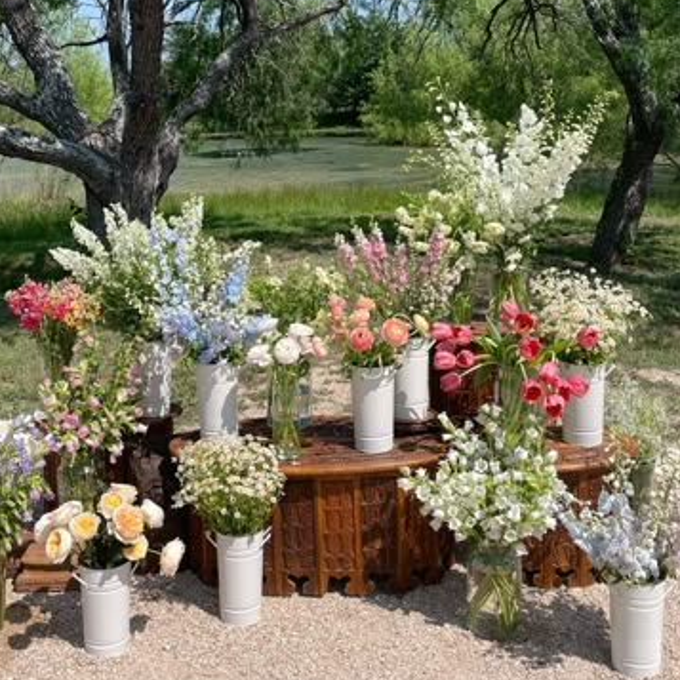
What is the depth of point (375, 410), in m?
3.740
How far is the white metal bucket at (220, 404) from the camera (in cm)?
379.3
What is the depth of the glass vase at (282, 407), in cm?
374.6
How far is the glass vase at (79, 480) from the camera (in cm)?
362.7
